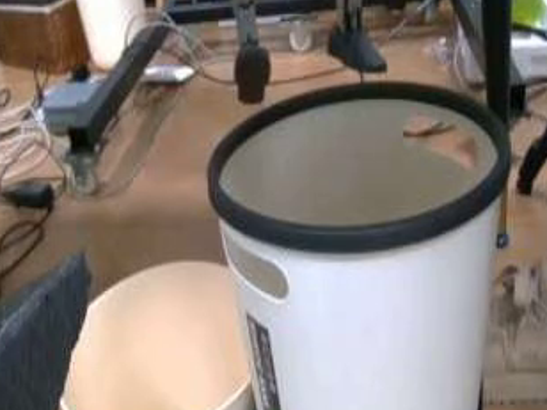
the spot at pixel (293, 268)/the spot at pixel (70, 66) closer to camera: the spot at pixel (293, 268)
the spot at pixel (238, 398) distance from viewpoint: 53 cm
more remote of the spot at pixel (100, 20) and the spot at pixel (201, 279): the spot at pixel (100, 20)
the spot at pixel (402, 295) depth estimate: 36 cm
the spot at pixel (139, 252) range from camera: 121 cm
